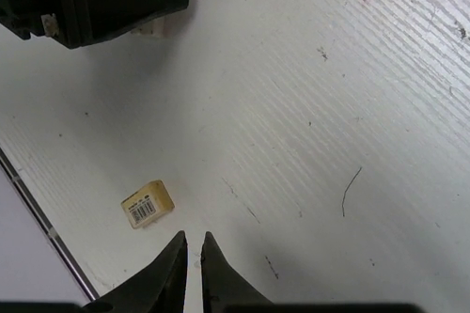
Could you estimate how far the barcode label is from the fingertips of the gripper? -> approx. 10.9cm
